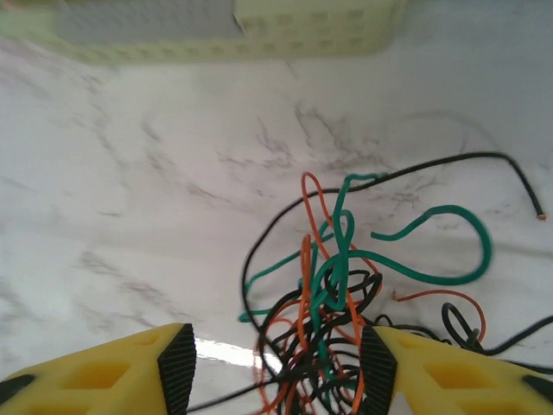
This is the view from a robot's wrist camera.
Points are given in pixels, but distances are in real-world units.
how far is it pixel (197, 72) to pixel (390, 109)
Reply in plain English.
They're about 11.9 cm apart.
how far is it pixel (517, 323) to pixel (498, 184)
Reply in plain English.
They're about 7.5 cm apart.
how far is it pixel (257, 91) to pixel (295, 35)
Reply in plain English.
They're about 5.1 cm apart.
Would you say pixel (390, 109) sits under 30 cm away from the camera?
Yes
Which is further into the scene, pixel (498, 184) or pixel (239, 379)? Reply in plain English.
It would be pixel (239, 379).
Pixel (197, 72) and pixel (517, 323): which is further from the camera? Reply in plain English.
Pixel (197, 72).
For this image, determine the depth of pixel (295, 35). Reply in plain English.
Estimated at 16.0 cm.
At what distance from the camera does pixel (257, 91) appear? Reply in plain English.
Roughly 20.5 cm from the viewpoint.
